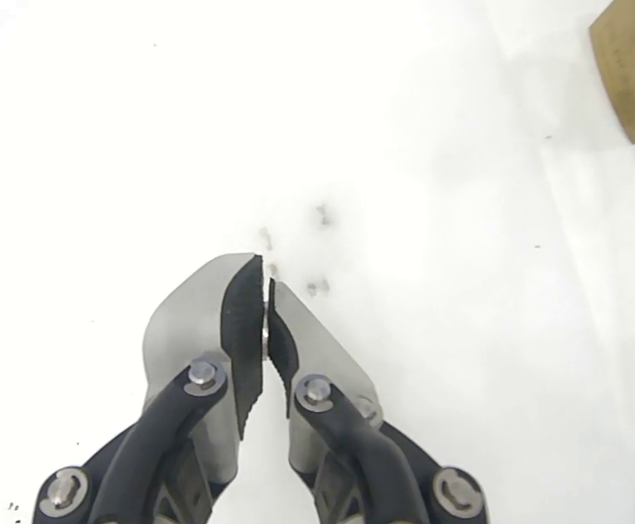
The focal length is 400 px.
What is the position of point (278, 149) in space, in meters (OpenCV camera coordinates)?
(-0.016, -0.045, 0.161)

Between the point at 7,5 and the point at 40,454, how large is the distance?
0.718 feet

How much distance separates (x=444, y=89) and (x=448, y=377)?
0.107m

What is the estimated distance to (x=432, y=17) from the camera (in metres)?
0.157

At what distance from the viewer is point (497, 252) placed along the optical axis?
0.150 metres

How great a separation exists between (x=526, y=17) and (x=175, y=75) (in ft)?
0.453

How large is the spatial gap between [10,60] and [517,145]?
22.8 cm

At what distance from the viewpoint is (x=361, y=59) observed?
159mm

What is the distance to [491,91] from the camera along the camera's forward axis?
154mm

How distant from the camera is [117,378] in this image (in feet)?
0.531

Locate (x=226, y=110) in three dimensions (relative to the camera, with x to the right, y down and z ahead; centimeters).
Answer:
(-3.8, -6.3, 16.4)

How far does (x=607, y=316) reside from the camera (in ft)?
0.481

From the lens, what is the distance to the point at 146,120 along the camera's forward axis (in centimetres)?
16.8

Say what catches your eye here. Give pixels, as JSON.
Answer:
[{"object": "key", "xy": [265, 338]}]

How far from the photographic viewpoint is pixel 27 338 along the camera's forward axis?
0.551ft
